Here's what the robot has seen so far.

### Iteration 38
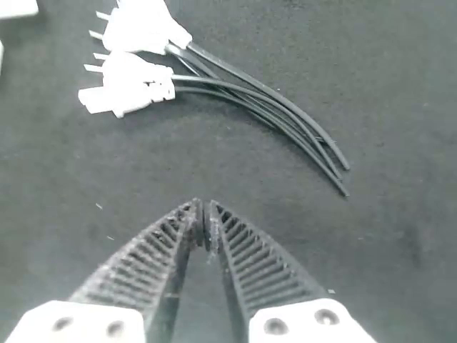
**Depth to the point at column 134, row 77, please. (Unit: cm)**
19.3 cm.

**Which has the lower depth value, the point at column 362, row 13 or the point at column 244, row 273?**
The point at column 244, row 273.

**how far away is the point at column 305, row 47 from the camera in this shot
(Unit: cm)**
23.2 cm.

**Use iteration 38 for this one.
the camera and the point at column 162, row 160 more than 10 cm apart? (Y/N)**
Y.


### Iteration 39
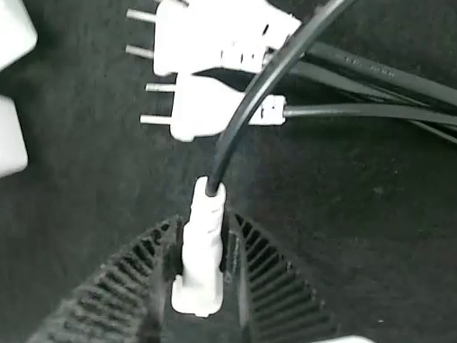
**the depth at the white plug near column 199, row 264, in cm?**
12.3 cm.

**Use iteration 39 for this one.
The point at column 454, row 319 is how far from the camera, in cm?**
16.0 cm.

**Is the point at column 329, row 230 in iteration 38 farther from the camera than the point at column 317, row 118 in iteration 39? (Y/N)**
Y.


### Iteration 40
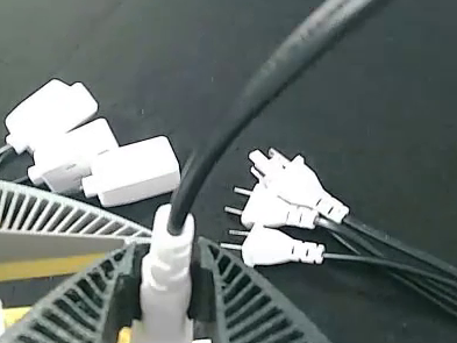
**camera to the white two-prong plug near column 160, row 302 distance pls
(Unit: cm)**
12.0 cm.

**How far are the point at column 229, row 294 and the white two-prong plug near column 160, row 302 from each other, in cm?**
2.0 cm.

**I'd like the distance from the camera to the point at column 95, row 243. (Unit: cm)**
16.5 cm.

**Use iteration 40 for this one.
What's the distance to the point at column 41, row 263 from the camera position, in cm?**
16.0 cm.

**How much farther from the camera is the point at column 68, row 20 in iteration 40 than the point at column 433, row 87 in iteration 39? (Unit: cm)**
29.2 cm.

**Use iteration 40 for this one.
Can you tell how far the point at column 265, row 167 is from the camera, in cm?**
29.3 cm.

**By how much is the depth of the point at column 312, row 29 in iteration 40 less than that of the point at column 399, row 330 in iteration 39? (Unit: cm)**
8.4 cm.

